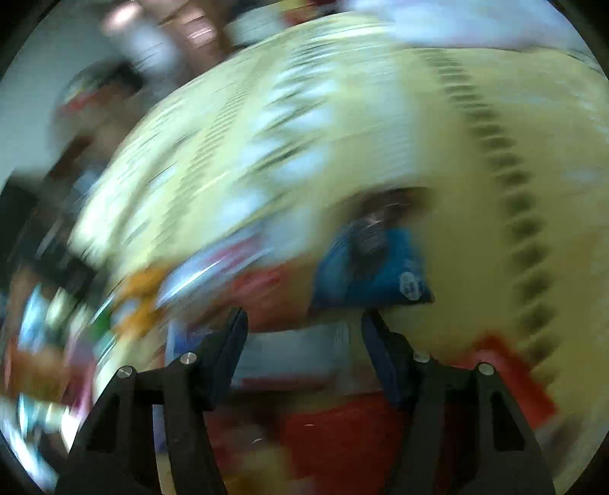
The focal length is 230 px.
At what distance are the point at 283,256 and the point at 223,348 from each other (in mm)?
91

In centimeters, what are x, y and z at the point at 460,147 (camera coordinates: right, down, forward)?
(11.9, -8.1, 13.4)

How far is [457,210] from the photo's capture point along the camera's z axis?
0.120 m

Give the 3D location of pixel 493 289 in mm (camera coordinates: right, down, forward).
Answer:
(101, 20, 93)

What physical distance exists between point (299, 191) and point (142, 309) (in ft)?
0.626

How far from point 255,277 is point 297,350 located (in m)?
0.061

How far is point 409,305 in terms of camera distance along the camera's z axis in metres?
0.111

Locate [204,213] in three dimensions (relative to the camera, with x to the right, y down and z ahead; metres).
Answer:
(-0.107, -0.043, 0.232)

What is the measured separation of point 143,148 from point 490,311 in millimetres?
801

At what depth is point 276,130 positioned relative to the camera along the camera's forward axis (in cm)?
24.6

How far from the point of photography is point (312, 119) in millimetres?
226

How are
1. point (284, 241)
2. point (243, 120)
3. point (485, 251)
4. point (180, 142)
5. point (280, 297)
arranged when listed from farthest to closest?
1. point (180, 142)
2. point (243, 120)
3. point (284, 241)
4. point (280, 297)
5. point (485, 251)

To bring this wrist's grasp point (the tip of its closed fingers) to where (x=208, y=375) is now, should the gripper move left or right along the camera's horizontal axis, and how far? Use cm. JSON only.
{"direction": "left", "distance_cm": 3.3}

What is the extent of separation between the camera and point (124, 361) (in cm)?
18.9

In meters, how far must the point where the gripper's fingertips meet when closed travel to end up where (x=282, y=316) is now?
0.017

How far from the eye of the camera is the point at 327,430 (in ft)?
0.324

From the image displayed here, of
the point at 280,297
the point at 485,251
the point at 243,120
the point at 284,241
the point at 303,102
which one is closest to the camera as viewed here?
the point at 485,251

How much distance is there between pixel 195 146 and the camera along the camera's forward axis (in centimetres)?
32.3

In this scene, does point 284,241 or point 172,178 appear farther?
point 172,178

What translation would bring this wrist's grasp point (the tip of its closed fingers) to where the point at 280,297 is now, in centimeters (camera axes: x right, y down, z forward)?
(-1.6, -0.9, 1.6)

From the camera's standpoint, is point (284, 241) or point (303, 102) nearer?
point (284, 241)

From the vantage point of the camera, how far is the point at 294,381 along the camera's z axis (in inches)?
4.69

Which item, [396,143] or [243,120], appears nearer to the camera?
[396,143]

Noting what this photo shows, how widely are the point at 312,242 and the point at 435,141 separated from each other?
0.414 feet

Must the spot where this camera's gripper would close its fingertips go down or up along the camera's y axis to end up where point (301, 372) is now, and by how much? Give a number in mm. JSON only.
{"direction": "down", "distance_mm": 31}

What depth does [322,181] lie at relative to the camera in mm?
180

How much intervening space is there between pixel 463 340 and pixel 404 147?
14.3 cm
